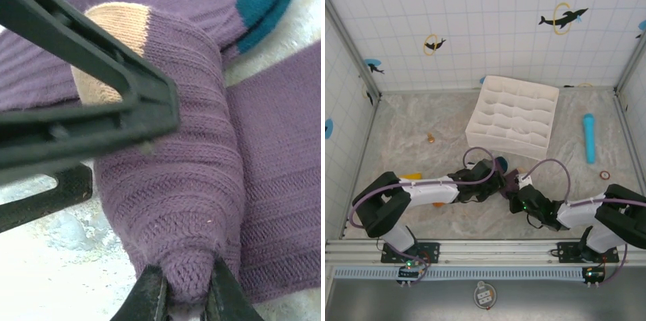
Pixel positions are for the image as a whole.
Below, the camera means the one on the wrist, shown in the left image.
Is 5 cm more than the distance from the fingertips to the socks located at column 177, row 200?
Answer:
Yes.
